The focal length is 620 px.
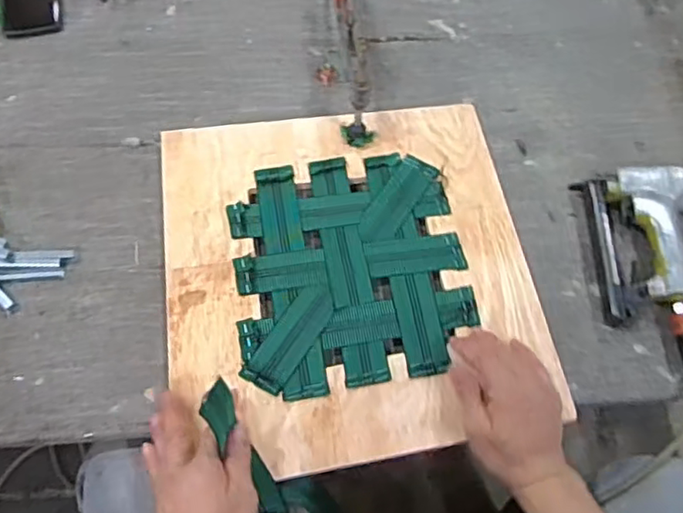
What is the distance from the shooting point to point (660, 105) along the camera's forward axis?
826mm

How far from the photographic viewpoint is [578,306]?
691 millimetres

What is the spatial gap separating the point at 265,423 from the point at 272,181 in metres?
0.29

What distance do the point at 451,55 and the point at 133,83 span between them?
444mm

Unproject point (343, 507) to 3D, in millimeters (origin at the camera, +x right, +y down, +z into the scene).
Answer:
(4, 415, 1020)

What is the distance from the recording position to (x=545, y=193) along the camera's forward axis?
2.507 ft

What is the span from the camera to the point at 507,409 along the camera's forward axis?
552 mm

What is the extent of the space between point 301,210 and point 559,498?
0.41 meters

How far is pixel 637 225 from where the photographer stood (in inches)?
28.67

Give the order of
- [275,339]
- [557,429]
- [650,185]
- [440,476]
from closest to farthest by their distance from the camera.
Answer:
[557,429] < [275,339] < [650,185] < [440,476]

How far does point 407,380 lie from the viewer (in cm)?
63.2

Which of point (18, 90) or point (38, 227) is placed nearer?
point (38, 227)

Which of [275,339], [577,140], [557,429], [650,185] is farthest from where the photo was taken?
[577,140]

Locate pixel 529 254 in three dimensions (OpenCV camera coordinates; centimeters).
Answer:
(22.2, -0.2, 72.9)

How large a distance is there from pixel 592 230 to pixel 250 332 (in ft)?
1.36

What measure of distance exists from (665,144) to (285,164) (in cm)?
48.7

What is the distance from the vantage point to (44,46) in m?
0.87

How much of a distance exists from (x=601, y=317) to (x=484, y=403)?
20.0 cm

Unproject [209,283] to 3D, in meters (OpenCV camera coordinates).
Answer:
(-0.146, 0.030, 0.685)

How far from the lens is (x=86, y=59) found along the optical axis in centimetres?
86.0

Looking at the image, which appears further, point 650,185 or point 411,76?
point 411,76

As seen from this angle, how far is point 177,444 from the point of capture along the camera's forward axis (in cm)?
57.0

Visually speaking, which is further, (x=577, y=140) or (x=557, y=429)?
(x=577, y=140)
